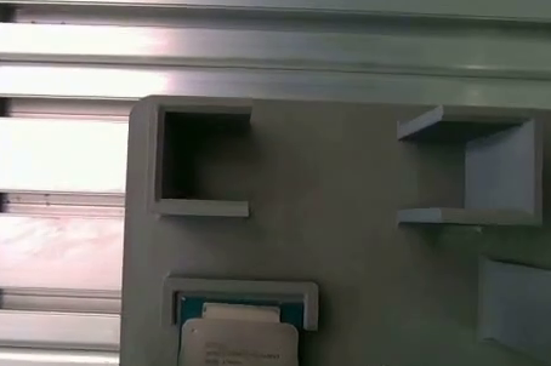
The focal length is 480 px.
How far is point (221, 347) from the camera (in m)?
0.174
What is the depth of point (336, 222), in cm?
19.1
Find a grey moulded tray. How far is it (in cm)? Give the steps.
Position in the image: (496, 143)
Opposite edges: (469, 108), (469, 224)
Size in the image = 224 - 108 = 116 px
Real size: about 3.7 cm
Distance from the camera = focal length * real size / size in the image = 480 * 3.7 / 116 = 15.3 cm
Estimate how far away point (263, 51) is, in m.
0.201
